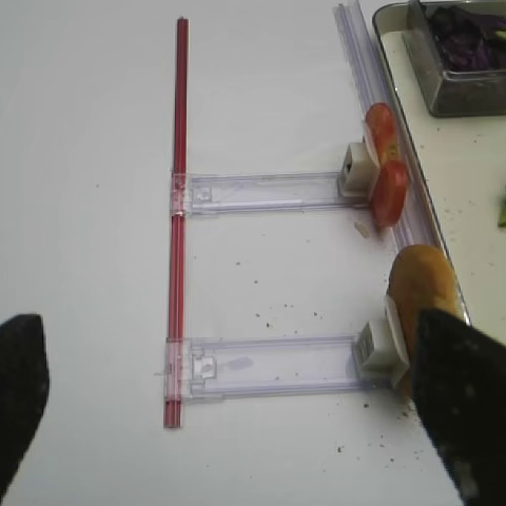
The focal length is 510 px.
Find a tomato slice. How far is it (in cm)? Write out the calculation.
Pixel: (387, 205)
Endpoints: (381, 225), (398, 160)
Size in the image = sqrt((398 - 381)^2 + (225 - 160)^2) = 67 px
Physical size ≈ 4.6 cm
Distance = focal length * physical size / size in the image = 510 * 4.6 / 67 = 35.0 cm
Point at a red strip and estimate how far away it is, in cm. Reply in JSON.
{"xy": [176, 295], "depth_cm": 36.1}
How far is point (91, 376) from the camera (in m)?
0.33
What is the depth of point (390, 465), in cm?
29.9
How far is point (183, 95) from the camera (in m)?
0.47
